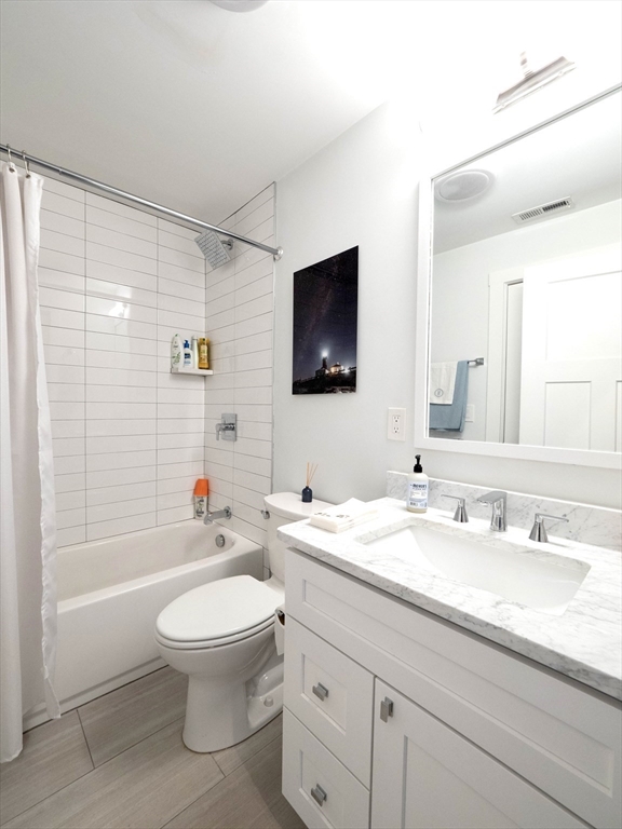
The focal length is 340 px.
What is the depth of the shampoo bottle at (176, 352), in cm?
225.1
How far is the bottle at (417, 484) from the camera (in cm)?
113.4
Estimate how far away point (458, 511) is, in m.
1.014
